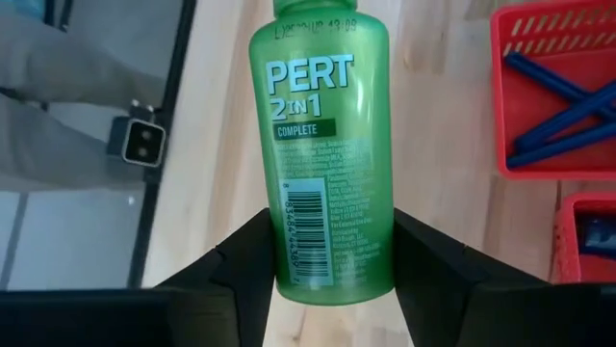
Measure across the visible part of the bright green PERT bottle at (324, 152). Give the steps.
Real span: about 3.6 cm
Opposite edges: (263, 154), (390, 150)
Span in pixels = sqrt((390 - 263)^2 + (154 - 150)^2) = 127 px
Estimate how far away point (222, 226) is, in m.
0.31
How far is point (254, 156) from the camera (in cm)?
31.2
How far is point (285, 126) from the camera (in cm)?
8.4
